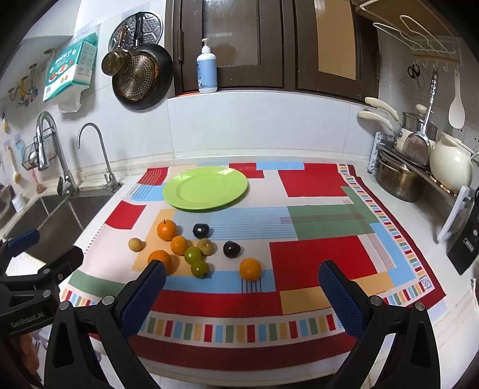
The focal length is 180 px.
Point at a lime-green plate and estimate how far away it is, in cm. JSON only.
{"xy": [208, 187], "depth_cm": 48.1}
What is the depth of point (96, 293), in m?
0.21
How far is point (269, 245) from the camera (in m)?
0.32
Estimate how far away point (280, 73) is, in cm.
47.7
